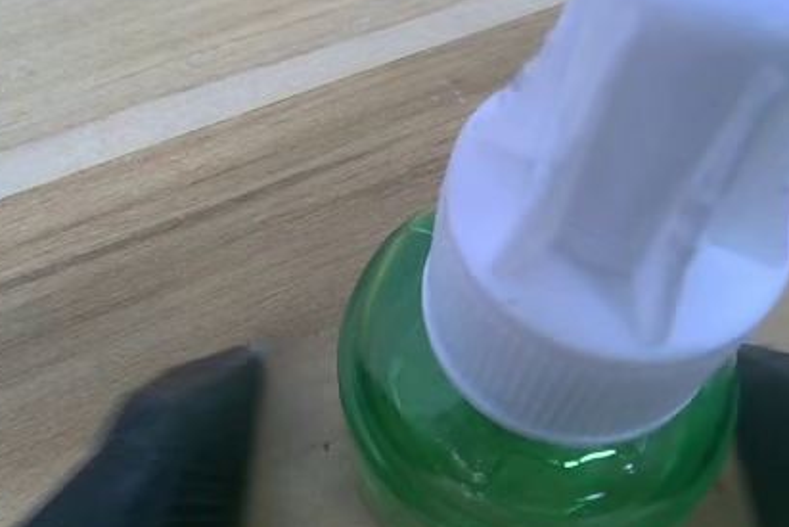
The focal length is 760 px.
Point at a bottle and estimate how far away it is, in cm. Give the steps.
Pixel: (542, 334)
Endpoints: (450, 158), (788, 276)
Size in the image = sqrt((788 - 450)^2 + (276 - 158)^2) = 358 px
True size ≈ 3.0 cm
Depth = focal length * true size / size in the image = 760 * 3.0 / 358 = 6.4 cm
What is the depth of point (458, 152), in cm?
6.1
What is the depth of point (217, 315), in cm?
11.6
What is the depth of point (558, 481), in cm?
7.5
